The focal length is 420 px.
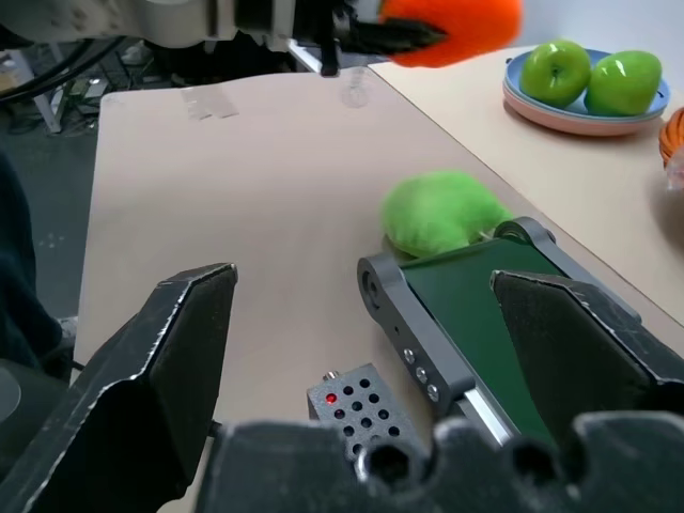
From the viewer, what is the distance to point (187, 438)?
2.67 inches

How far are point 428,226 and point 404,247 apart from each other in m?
0.023

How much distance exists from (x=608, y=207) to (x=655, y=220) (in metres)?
0.039

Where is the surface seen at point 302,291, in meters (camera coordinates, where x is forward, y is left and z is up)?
(0.304, 0.024, -0.025)

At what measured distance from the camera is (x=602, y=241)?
0.357 m

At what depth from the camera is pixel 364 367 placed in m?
0.232

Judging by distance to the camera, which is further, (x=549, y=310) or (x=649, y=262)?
(x=649, y=262)

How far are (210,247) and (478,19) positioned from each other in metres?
0.247

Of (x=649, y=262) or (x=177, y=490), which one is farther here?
(x=649, y=262)

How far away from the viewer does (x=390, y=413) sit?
21.1 cm

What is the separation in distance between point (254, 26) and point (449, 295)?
7.74 inches

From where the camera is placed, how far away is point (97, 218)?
1.221 feet

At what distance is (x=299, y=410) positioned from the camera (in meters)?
0.237

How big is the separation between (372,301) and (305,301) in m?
0.066

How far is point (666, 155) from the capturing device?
1.180 feet

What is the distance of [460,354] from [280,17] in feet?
0.699

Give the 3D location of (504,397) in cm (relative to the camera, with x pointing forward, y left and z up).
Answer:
(18.3, -7.3, -6.1)

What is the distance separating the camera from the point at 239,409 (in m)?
0.236

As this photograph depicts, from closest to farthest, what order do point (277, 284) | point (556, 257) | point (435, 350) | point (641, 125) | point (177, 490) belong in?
point (177, 490), point (435, 350), point (556, 257), point (277, 284), point (641, 125)

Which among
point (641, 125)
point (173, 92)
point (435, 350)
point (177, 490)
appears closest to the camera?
point (177, 490)

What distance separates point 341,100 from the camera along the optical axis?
580 millimetres

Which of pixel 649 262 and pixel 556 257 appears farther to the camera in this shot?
pixel 649 262

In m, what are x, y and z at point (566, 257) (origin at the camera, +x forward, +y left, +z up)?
(0.252, -0.138, 0.000)
